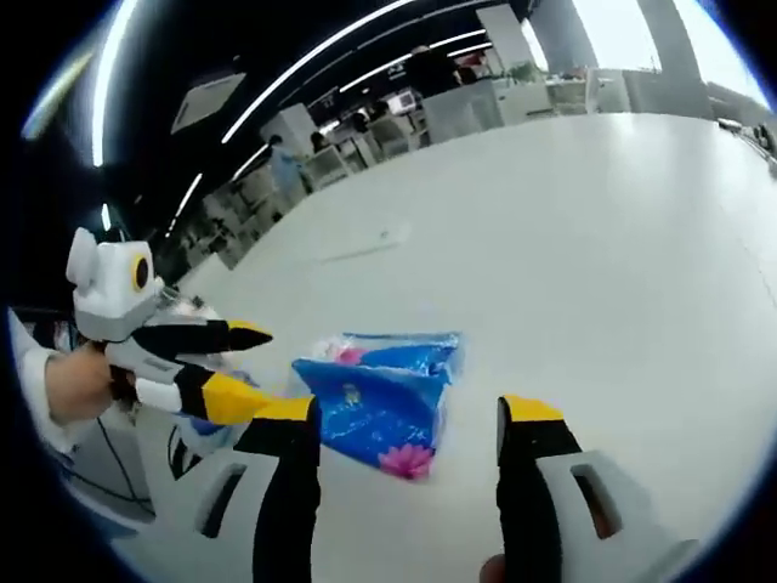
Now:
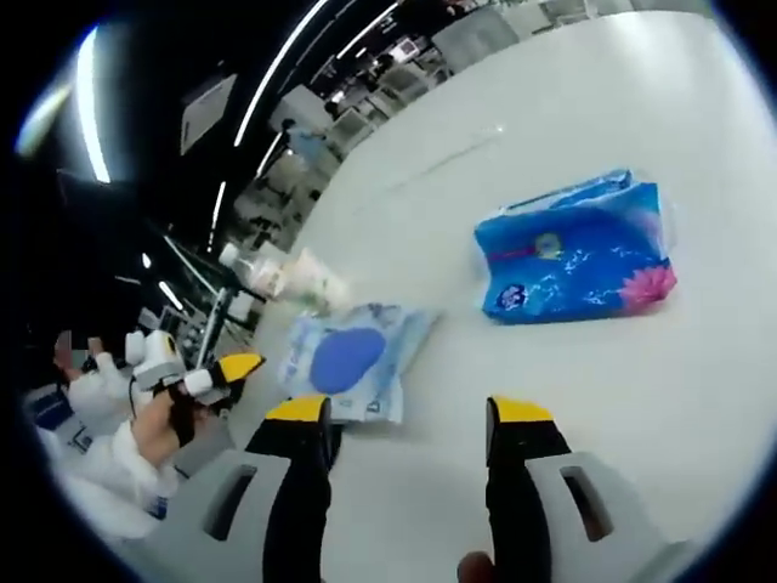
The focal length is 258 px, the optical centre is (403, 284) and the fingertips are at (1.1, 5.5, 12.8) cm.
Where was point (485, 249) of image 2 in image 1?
[303, 377]
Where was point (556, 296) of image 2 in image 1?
[345, 437]
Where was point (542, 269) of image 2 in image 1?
[342, 409]
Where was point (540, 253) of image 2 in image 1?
[346, 395]
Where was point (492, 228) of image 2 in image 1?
[307, 366]
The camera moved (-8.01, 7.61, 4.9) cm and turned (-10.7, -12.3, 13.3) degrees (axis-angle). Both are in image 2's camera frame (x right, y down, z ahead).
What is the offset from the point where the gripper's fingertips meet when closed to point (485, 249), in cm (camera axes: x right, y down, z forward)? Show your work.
In image 1: (303, 377)
Lens distortion: too large to triangulate
Estimated depth ≈ 16.9 cm
Right of the camera ≈ 5.6 cm
Down from the camera ≈ -2.4 cm
Offset = (right, down, depth) - fingertips = (5.6, -2.4, 16.9) - (1.1, 5.5, 12.8) = (4.5, -7.9, 4.1) cm
Would the fingertips close on that exact spot? no
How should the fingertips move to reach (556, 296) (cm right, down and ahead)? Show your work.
In image 1: (345, 437)
Lens distortion: too large to triangulate
Estimated depth ≈ 13.8 cm
Right of the camera ≈ 9.4 cm
Down from the camera ≈ 0.8 cm
Offset = (right, down, depth) - fingertips = (9.4, 0.8, 13.8) - (1.1, 5.5, 12.8) = (8.3, -4.7, 1.0) cm
Would the fingertips close on that exact spot? no
